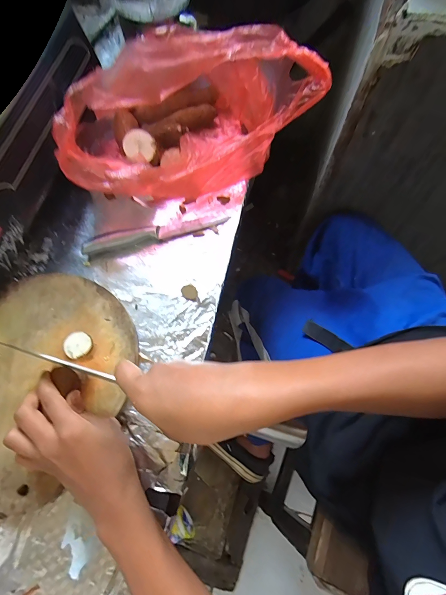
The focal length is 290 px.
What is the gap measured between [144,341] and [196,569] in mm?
705

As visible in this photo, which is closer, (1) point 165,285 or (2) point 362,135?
(1) point 165,285

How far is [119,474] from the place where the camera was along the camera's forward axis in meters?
0.287

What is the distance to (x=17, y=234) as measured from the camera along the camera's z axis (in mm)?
372

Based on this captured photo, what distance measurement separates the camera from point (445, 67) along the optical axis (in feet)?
1.330

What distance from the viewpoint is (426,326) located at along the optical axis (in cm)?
41.3

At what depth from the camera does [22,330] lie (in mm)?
368

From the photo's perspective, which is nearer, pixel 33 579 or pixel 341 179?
pixel 33 579

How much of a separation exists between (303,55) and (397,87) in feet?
0.655

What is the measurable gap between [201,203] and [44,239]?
244 mm

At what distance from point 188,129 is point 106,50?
324 mm

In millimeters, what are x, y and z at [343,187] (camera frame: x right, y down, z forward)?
(258, -236, 625)

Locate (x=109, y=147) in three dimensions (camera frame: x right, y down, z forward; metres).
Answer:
(-0.195, -0.258, 0.500)

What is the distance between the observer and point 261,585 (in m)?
0.749

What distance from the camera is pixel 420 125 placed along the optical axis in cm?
49.0

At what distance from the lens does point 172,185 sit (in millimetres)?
401

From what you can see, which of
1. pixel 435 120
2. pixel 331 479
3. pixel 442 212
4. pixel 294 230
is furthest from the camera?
pixel 294 230

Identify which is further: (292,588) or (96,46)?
(292,588)

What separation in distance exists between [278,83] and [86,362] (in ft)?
1.542

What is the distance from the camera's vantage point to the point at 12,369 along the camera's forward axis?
353 mm

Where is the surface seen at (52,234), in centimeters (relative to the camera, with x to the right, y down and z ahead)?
(-25.6, -9.4, 43.6)

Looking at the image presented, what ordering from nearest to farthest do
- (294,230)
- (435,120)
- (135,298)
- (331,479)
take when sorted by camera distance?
(331,479), (135,298), (435,120), (294,230)

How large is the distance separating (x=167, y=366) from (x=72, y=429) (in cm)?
11.3
